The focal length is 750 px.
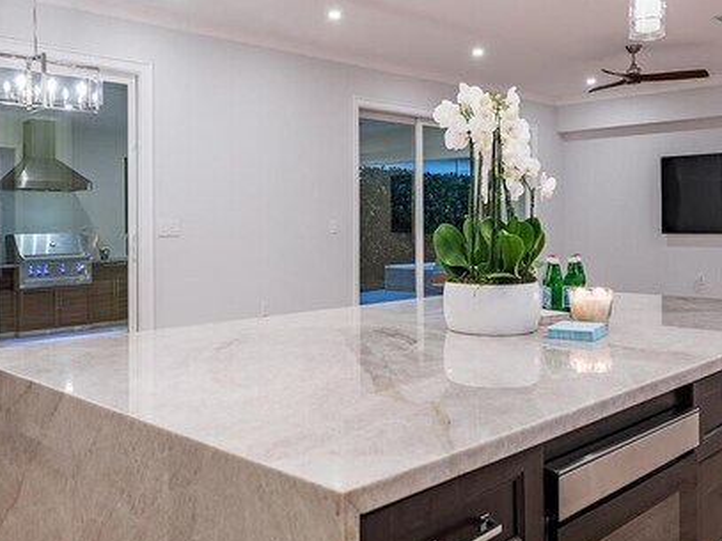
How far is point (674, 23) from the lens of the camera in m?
5.59

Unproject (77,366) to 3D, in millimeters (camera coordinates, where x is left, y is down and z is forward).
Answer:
(558, 187, 1488)

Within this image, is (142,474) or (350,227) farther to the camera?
(350,227)

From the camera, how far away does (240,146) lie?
576 cm

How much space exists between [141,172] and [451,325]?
3837mm

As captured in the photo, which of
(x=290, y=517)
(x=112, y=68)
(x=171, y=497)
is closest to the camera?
(x=290, y=517)

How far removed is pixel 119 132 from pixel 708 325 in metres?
4.21

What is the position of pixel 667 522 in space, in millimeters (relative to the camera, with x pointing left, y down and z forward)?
(-568, 465, 1430)

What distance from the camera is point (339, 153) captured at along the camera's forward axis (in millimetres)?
6527

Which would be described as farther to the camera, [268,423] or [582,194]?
[582,194]

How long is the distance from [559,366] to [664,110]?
756 centimetres

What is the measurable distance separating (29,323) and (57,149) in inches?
45.0

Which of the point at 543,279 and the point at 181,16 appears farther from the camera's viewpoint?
the point at 181,16

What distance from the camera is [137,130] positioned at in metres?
5.17

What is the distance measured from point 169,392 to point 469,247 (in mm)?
855

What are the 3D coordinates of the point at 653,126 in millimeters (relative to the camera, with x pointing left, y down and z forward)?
(-3312, -1630, 8460)

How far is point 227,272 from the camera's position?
18.8 ft

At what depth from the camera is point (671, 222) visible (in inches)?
328

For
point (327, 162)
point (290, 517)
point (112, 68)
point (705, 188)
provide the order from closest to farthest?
point (290, 517) < point (112, 68) < point (327, 162) < point (705, 188)

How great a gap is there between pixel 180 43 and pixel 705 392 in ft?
15.4

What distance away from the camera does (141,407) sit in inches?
45.9

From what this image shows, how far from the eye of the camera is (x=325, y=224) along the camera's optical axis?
6.46 metres

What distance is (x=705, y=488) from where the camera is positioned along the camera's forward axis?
1.56m
